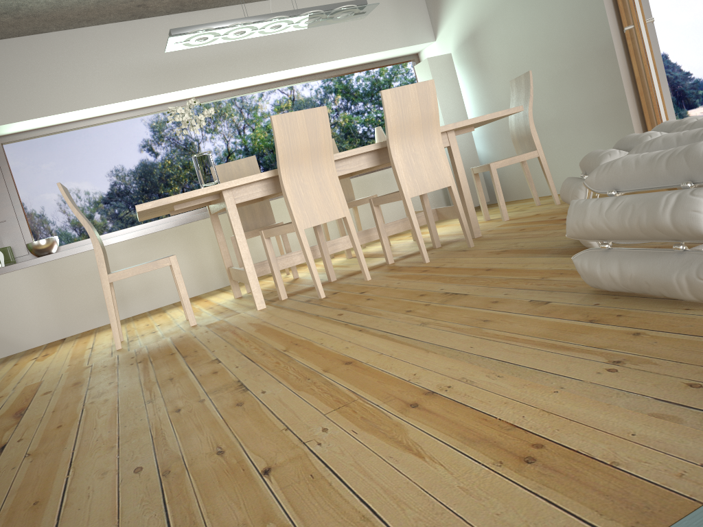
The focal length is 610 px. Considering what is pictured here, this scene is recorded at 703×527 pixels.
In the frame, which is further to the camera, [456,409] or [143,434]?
[143,434]

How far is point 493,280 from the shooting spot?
253 cm

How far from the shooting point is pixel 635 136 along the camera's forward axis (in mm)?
2554

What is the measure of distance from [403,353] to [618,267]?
26.4 inches

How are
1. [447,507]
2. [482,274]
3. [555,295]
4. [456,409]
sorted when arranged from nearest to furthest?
[447,507]
[456,409]
[555,295]
[482,274]

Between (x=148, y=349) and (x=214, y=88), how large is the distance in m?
3.15

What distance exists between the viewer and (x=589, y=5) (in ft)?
14.7

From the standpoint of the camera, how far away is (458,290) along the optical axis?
8.31 feet

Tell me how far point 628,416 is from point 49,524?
1212 mm

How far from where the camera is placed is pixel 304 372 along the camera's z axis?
6.39 feet

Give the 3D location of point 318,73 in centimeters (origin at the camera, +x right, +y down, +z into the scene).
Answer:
(-34, -178, 630)

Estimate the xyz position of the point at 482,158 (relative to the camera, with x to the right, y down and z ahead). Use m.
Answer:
(1.34, -0.88, 6.21)

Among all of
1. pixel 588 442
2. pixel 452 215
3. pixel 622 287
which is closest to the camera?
pixel 588 442

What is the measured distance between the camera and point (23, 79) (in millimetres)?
4940

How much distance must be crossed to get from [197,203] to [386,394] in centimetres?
239

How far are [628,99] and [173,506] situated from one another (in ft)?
14.1

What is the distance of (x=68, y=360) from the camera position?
3.67 meters

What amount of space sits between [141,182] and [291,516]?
507 centimetres

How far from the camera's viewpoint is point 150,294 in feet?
17.3

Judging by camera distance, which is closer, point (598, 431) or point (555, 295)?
point (598, 431)

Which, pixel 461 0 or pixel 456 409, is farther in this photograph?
pixel 461 0

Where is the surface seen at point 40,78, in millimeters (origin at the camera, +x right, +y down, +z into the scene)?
(-2550, -1366, 4983)

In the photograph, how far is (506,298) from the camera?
218 centimetres
